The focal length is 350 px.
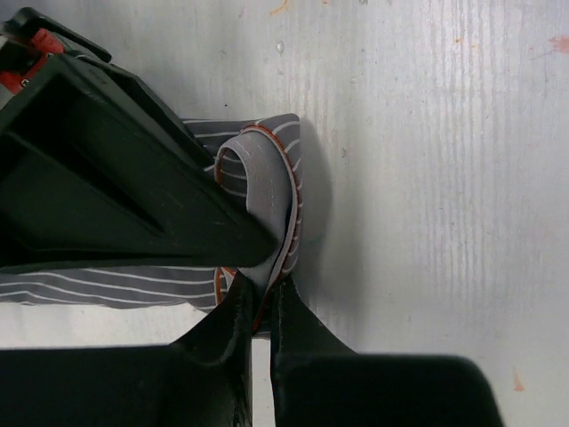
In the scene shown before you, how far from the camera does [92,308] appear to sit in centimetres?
18.8

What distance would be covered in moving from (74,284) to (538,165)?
0.713 ft

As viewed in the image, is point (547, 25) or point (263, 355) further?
point (263, 355)

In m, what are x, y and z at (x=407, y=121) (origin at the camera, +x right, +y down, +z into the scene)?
(0.045, -0.037, 0.134)

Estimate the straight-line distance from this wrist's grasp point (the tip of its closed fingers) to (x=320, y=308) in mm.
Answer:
29

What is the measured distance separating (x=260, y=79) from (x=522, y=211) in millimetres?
115

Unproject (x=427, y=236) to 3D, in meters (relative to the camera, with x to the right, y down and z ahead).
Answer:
(0.055, 0.008, 0.140)

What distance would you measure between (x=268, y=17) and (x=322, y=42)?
0.025 meters

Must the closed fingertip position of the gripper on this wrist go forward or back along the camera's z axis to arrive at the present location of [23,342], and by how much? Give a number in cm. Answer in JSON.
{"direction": "forward", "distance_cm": 5.8}

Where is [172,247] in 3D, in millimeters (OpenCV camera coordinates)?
(-38, 10, 111)

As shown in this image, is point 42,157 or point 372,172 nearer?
point 42,157

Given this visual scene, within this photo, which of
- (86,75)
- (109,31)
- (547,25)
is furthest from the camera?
(109,31)

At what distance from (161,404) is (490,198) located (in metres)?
0.132

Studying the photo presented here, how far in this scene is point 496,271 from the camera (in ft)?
0.446

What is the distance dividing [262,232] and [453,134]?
81 mm

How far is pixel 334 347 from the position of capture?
0.076 meters

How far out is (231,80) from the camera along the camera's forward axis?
0.482 ft

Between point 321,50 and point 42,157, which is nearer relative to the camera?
point 42,157

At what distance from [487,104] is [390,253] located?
2.64 inches

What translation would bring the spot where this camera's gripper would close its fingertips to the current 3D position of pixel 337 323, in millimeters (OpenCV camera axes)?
(29, 24, 8)

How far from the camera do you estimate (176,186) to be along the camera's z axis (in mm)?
104

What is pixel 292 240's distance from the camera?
130mm

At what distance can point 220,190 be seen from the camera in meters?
0.110

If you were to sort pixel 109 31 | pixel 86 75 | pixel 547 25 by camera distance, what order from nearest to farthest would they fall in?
pixel 86 75 < pixel 547 25 < pixel 109 31

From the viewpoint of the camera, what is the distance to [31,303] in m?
0.192

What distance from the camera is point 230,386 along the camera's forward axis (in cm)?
7.9

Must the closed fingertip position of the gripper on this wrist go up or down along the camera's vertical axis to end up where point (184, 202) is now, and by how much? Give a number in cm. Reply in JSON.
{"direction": "up", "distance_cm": 2.9}
